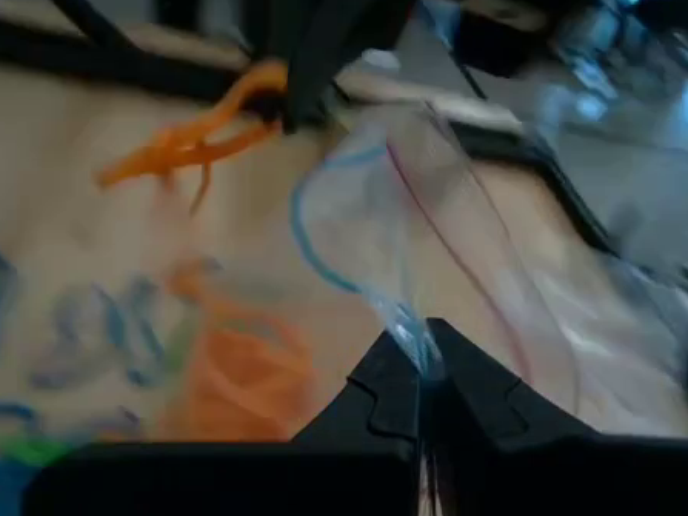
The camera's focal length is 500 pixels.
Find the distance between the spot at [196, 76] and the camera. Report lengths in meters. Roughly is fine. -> Approx. 0.56 meters.
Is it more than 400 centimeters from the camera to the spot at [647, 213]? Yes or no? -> No.
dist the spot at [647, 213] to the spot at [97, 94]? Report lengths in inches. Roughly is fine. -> Approx. 100 inches.
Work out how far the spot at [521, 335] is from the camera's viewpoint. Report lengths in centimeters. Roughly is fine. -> Approx. 41 centimeters.
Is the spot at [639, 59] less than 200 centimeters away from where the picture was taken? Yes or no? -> No.
